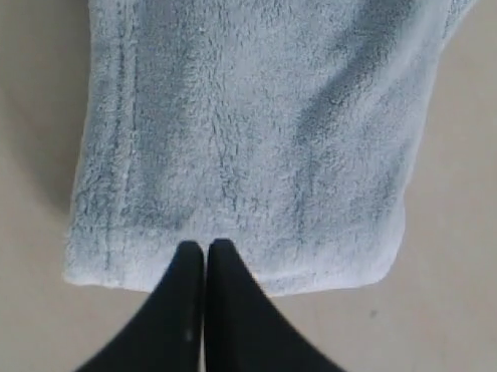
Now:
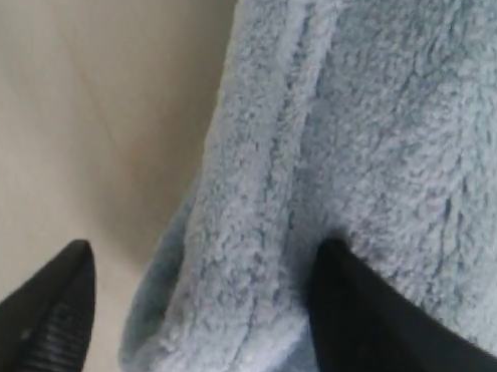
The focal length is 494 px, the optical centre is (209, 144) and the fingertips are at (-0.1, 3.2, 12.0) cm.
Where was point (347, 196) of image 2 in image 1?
[164, 137]
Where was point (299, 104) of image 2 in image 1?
[127, 98]
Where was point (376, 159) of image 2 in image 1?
[171, 112]
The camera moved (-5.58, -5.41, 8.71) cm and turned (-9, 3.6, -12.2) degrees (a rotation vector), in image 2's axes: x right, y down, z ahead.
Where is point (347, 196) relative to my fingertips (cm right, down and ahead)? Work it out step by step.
Match in image 1: (164, 137)
Lens distortion: small
Corrected for the turn = (164, 137) rotated by (9, -3.6, 12.2) degrees = (143, 46)
Disparity in x = 143 − 347 = -204 px
Pixels from centre = 143 − 209 = -66 px
Depth = (focal length × move right − pixels from centre × move ahead) / disparity = (494 × (-5.58) − (-66) × 8.71) / (-204) = (-2756.52 − (-574.86)) / (-204) = -2181.66 / (-204) = 10.7 cm
Right of the camera = (x − centre x) × depth / focal length = (347 − 209) × 10.7 / 494 = 3.0 cm
Down from the camera = (y − centre y) × depth / focal length = (196 − 144) × 10.7 / 494 = 1.1 cm
From the fingertips = (right, down, depth) − fingertips = (3.0, 1.1, 10.7) − (-0.1, 3.2, 12.0) = (3.1, -2.1, -1.3) cm
Between the fingers? no
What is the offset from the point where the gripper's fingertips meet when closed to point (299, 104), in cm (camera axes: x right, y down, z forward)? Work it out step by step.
Match in image 1: (127, 98)
Lens distortion: small
Corrected for the turn = (127, 98) rotated by (9, -3.6, 12.2) degrees = (112, -3)
Disparity in x = 112 − 299 = -187 px
Pixels from centre = 112 − 209 = -97 px
Depth = (focal length × move right − pixels from centre × move ahead) / disparity = (494 × (-5.58) − (-97) × 8.71) / (-187) = (-2756.52 − (-844.87)) / (-187) = -1911.65 / (-187) = 10.2 cm
Right of the camera = (x − centre x) × depth / focal length = (299 − 209) × 10.2 / 494 = 1.9 cm
Down from the camera = (y − centre y) × depth / focal length = (104 − 144) × 10.2 / 494 = -0.8 cm
From the fingertips = (right, down, depth) − fingertips = (1.9, -0.8, 10.2) − (-0.1, 3.2, 12.0) = (2.0, -4.0, -1.8) cm
Between the fingers? no
